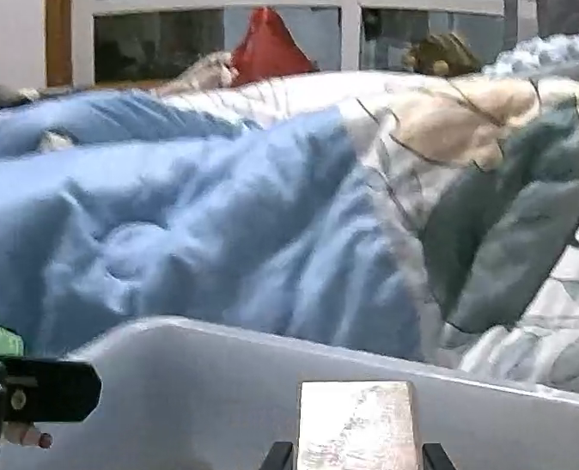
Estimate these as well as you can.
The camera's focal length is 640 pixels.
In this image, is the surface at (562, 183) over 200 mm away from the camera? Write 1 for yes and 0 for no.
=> 1
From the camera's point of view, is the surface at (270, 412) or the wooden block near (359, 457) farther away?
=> surface at (270, 412)
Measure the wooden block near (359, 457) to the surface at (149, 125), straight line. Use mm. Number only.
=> 486
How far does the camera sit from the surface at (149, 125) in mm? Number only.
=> 563
